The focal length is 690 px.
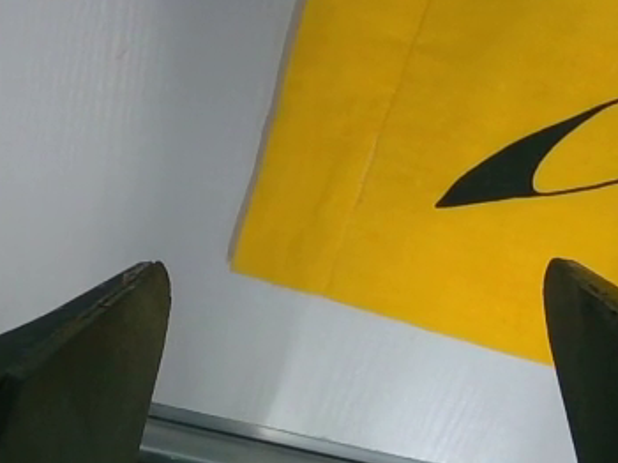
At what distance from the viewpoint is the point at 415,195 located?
275 mm

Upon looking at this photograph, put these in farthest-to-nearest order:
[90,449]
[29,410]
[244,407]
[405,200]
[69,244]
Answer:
[244,407] > [69,244] > [405,200] > [90,449] > [29,410]

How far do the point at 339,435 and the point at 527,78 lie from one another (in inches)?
7.44

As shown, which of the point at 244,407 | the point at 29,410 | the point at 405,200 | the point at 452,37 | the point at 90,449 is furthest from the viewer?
the point at 244,407

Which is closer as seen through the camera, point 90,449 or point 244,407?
point 90,449

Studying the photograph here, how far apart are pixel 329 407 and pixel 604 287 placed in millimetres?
224

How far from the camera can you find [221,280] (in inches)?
11.81

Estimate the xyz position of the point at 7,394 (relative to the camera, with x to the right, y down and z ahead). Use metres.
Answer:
(-0.036, 0.020, 0.086)

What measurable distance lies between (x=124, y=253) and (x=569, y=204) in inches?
7.30

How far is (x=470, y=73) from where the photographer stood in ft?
0.823

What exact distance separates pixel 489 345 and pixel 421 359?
3.1 centimetres

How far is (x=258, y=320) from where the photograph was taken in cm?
30.8

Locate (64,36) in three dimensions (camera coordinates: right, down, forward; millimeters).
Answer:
(-91, -73, 257)

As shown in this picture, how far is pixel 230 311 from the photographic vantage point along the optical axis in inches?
12.09

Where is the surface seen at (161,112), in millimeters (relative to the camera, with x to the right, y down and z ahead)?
(-57, -46, 268)

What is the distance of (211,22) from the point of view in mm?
250

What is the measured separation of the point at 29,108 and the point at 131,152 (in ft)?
0.138

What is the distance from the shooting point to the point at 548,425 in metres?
0.326

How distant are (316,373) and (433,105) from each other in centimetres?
13.6

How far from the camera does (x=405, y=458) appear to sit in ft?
1.120

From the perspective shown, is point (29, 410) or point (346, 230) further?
point (346, 230)

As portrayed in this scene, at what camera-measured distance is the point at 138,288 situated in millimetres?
131

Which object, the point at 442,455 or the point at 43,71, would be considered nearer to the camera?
the point at 43,71
